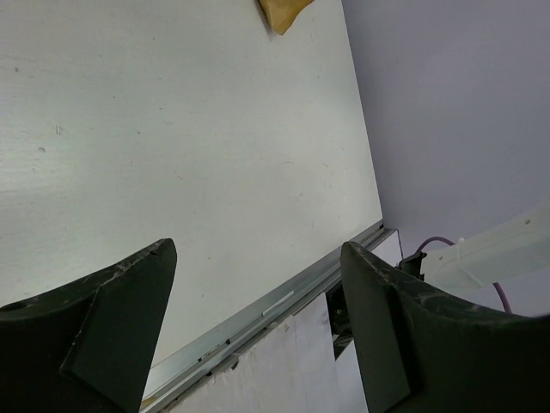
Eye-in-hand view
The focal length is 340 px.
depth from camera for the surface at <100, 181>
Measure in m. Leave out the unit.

0.27

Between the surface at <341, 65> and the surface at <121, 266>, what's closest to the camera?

surface at <121, 266>

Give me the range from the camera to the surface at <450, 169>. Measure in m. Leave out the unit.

0.73

